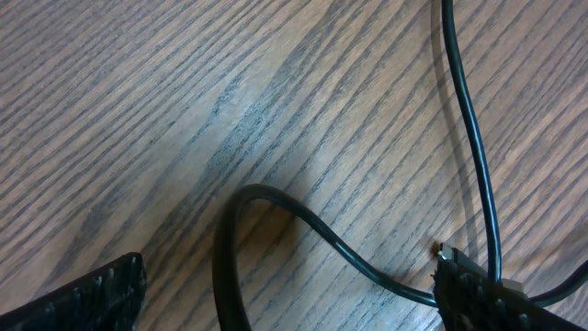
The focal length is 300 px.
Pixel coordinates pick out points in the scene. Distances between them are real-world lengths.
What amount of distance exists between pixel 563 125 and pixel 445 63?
0.074 meters

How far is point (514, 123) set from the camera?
151 mm

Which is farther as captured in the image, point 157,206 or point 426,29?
point 426,29

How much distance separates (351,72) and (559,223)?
13.2cm

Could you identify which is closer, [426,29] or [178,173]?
[178,173]

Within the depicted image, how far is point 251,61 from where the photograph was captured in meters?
0.133

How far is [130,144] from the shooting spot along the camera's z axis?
12.4 centimetres

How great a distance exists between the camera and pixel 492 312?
0.070 metres

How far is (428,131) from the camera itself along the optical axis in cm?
14.4

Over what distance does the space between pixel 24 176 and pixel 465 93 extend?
19.4 cm

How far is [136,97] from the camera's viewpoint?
4.93 inches

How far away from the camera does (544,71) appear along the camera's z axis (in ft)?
0.510

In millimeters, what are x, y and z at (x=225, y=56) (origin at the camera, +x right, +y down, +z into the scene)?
(-31, -48, 132)

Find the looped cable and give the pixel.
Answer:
(267,192)

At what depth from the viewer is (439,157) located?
0.144 metres

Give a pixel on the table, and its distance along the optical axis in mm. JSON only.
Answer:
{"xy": [139, 110], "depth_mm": 125}

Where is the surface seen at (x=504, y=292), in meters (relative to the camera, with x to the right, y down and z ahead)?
(0.050, 0.030, 0.070)
